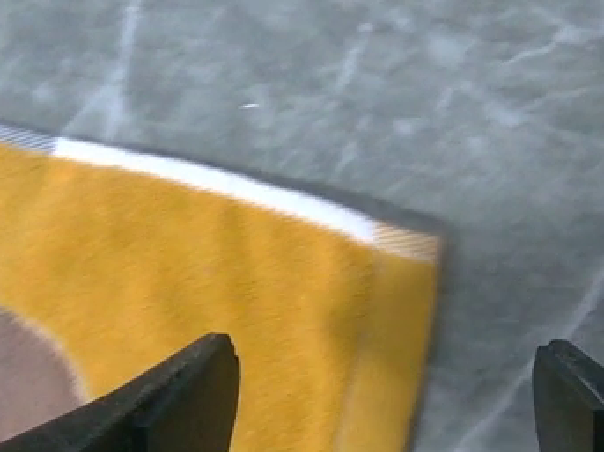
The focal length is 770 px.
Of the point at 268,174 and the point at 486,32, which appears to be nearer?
the point at 486,32

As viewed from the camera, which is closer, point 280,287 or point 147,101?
point 280,287

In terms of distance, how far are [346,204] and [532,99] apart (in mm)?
48

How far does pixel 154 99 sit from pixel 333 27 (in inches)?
2.05

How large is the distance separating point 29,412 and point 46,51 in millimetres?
98

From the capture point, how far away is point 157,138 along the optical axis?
202 millimetres

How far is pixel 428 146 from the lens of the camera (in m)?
0.168

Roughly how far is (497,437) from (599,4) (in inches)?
3.67

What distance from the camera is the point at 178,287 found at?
0.196 meters

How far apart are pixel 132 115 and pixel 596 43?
4.60 inches

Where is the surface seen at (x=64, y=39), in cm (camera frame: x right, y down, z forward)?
(-6.3, -5.0, 21.8)

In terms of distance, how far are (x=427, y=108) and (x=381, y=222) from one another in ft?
0.090

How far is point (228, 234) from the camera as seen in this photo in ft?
0.626

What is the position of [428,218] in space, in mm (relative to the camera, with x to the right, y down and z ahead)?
(28, -2, 167)

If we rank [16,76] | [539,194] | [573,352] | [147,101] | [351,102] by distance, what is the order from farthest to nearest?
[16,76] → [147,101] → [351,102] → [539,194] → [573,352]

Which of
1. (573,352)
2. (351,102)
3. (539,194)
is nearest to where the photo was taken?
(573,352)

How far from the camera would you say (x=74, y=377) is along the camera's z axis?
21.1 centimetres

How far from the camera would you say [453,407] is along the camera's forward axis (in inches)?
6.41

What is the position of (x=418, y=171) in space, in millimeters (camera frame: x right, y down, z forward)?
(26, -12, 169)

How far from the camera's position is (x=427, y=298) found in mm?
166

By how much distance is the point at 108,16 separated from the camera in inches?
8.31

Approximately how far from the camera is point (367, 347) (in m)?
0.172
